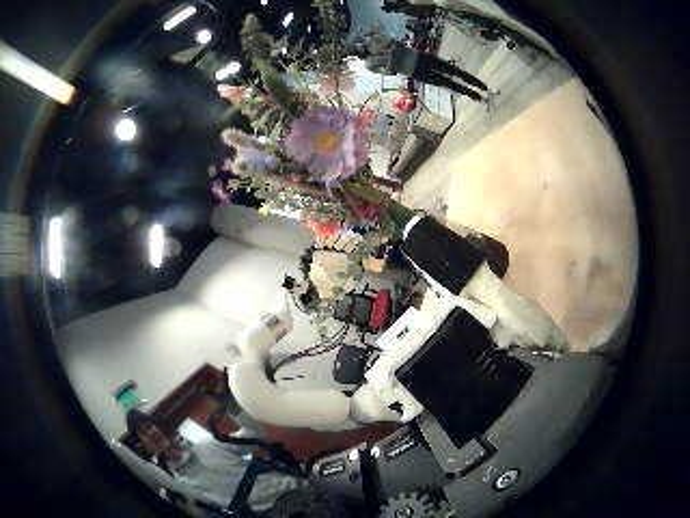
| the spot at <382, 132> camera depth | 358.9 cm |
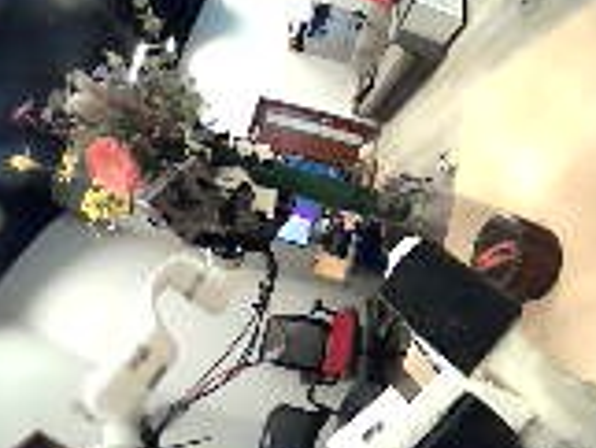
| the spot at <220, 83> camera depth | 420.9 cm |
